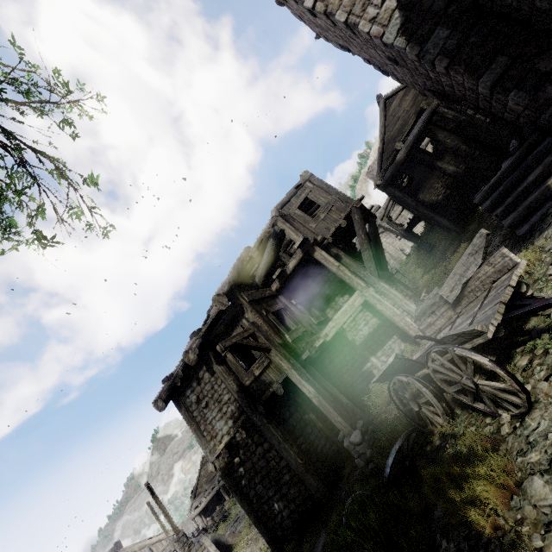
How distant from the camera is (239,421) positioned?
29.7 ft

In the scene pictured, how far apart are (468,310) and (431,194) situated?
1512 cm

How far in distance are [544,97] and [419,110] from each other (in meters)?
11.2

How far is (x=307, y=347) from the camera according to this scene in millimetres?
9164

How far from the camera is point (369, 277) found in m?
11.6

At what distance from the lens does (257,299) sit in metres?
9.91

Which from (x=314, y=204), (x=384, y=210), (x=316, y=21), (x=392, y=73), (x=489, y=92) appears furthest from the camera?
(x=384, y=210)

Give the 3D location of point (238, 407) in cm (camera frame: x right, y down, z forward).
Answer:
(-125, 437, 916)

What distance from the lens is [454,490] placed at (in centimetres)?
327

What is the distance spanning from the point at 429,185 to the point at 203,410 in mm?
17803

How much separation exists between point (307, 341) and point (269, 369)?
1.65 meters

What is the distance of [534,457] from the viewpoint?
2.88 meters

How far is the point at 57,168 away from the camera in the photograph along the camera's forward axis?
6.65 ft

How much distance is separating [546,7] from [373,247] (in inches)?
349

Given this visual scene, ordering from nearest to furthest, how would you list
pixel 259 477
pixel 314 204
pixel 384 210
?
pixel 259 477 → pixel 314 204 → pixel 384 210

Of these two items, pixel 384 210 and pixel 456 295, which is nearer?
pixel 456 295

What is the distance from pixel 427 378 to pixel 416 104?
1843 cm

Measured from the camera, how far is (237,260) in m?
11.8

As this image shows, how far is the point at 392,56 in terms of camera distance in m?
9.05

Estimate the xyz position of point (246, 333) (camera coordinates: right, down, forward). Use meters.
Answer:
(-0.77, 1.48, 7.11)

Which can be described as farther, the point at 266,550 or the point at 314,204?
the point at 314,204

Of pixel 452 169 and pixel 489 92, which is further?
pixel 452 169

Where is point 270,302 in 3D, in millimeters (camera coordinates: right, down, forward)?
(-212, 994, 10430)
